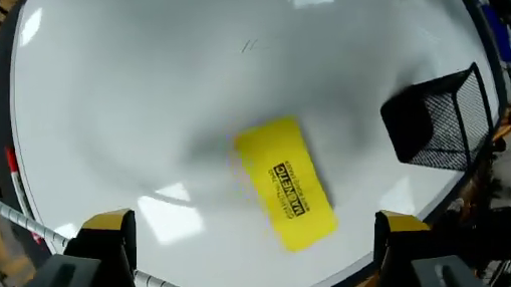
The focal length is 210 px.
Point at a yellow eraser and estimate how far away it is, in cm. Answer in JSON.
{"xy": [277, 164], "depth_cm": 15.5}
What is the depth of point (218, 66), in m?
0.18
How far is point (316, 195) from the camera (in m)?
0.16
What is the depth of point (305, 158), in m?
0.16
